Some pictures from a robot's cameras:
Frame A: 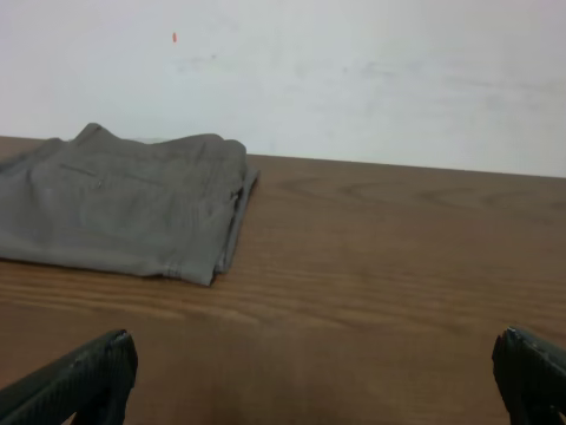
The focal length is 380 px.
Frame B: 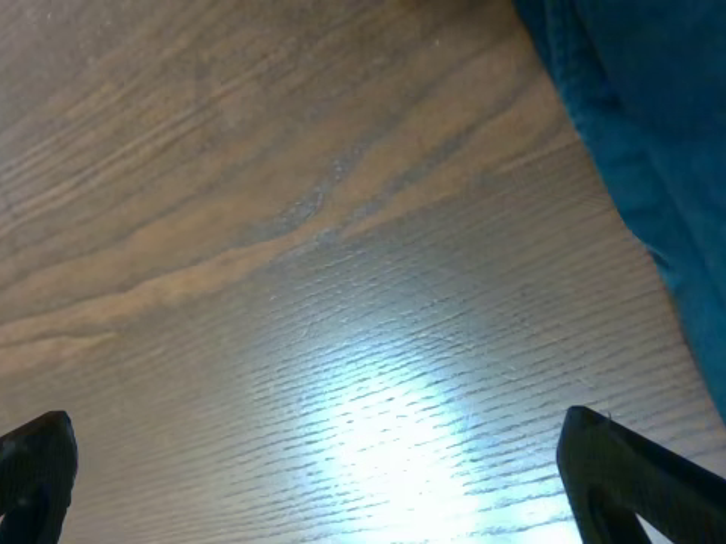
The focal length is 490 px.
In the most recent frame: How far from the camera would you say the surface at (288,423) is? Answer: around 25.5cm
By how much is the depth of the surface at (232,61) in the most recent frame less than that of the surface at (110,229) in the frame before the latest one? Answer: 17.7cm
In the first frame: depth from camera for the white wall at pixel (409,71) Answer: around 53.1cm
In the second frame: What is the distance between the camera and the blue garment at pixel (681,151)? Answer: around 19.1cm
